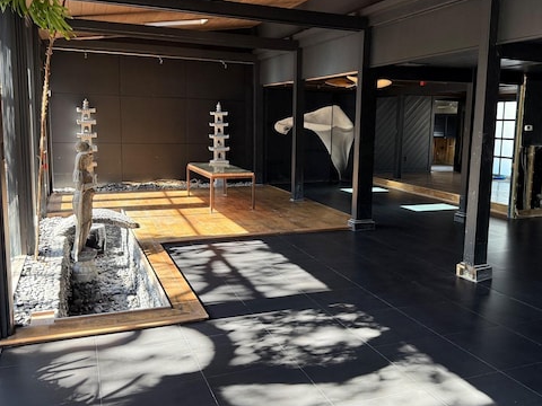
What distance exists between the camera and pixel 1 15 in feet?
17.3

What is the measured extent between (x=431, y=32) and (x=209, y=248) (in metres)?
3.54

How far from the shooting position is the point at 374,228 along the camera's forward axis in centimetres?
733

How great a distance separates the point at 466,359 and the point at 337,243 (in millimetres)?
3222

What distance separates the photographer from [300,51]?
919 centimetres

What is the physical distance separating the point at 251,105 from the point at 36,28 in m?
5.22

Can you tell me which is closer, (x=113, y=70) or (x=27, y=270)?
(x=27, y=270)

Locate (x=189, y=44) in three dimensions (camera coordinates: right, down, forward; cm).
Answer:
(-180, -351, 1143)

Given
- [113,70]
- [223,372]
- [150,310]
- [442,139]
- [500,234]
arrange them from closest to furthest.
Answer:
[223,372] → [150,310] → [500,234] → [113,70] → [442,139]

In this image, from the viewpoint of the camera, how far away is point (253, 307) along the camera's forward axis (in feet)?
14.1

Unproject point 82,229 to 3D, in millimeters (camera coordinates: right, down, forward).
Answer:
(-2167, 304, 6127)

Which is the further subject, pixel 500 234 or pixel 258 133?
pixel 258 133

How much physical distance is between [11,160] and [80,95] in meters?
6.04

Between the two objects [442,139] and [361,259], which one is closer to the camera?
[361,259]

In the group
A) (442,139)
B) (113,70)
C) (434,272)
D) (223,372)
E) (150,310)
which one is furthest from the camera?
(442,139)

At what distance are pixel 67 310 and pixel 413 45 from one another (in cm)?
465

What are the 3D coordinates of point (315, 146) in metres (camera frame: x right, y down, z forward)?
(1.13, -1.44, 12.93)

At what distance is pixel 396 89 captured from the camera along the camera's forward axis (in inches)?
455

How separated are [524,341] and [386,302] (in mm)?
1132

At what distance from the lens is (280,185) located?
12062mm

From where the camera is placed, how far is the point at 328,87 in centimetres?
1144

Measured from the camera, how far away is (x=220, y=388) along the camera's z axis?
301 centimetres

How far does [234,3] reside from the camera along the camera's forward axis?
5784 millimetres
